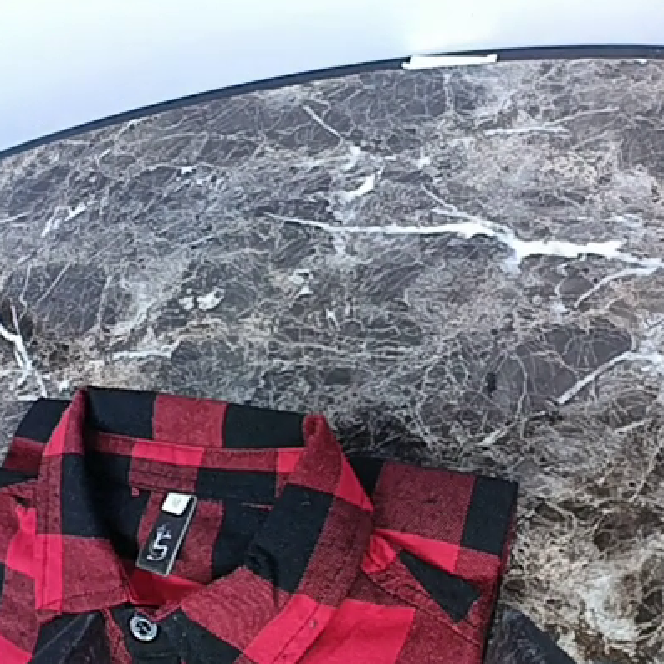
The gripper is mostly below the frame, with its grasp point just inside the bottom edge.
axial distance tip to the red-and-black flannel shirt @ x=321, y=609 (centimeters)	7.9
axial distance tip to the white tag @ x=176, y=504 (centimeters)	12.8
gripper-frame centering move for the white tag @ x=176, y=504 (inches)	2.1 left, then 3.0 down
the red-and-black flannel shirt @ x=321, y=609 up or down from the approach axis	down
